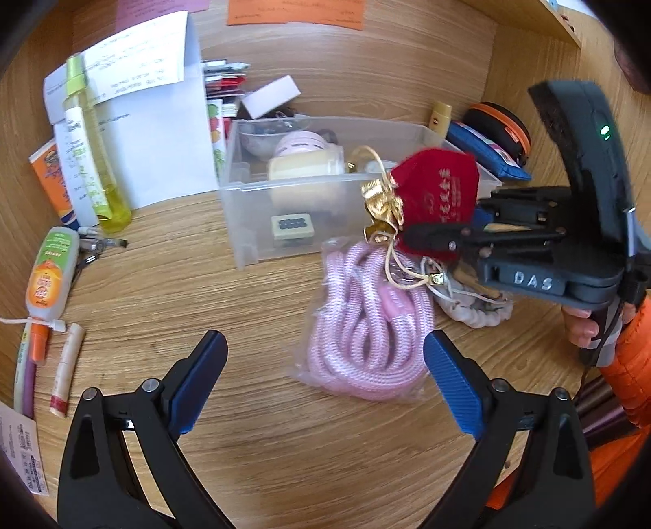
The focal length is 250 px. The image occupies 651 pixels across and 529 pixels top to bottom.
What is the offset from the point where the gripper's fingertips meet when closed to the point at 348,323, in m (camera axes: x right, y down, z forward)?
(0.014, 0.002, 0.023)

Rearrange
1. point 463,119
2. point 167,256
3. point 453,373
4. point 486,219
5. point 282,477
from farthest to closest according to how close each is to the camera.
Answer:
point 463,119
point 167,256
point 486,219
point 282,477
point 453,373

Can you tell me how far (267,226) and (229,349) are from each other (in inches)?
3.51

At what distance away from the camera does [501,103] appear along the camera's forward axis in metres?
0.355

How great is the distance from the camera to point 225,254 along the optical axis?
0.206 m

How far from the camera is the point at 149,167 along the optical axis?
8.72 inches

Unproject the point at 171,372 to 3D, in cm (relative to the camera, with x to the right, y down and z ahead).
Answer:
(-5.5, 3.8, 7.1)

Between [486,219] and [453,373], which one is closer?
[453,373]

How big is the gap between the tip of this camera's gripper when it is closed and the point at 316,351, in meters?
0.015

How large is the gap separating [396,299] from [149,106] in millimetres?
298

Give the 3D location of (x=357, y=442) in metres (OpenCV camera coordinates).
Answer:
(0.018, 0.102, 0.117)

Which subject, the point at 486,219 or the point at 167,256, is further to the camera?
the point at 167,256

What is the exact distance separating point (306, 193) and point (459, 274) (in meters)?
0.117

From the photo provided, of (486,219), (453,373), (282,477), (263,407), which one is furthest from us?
(486,219)

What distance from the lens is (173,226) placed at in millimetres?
227

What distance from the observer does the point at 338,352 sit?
131mm

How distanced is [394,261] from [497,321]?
0.328 ft

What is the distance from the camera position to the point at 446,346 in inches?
3.61

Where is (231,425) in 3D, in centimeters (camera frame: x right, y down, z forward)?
(-5.6, 9.4, 11.7)

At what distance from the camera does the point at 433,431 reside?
0.394 feet

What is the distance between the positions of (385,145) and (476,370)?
31.1cm

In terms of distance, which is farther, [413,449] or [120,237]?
[120,237]

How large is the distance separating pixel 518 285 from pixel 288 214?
5.81 inches

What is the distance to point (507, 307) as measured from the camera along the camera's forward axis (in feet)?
0.525

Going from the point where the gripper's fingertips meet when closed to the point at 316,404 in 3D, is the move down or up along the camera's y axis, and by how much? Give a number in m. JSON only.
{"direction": "down", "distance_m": 0.048}

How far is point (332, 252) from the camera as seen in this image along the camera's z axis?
18.4 centimetres

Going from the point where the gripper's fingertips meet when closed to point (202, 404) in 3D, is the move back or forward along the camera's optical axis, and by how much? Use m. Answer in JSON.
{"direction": "back", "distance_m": 0.057}
